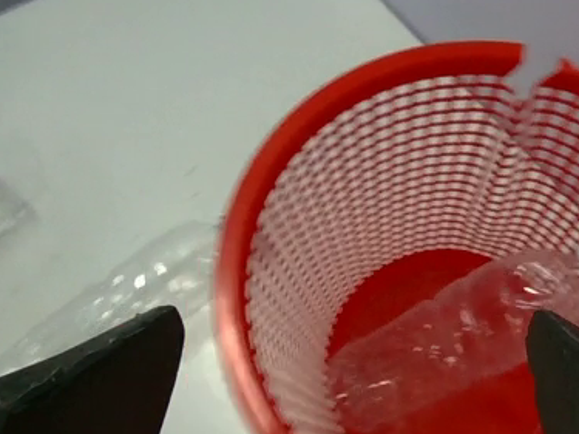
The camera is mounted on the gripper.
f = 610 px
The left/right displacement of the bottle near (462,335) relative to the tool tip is 61mm to the right.
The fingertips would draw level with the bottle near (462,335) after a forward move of 127mm.
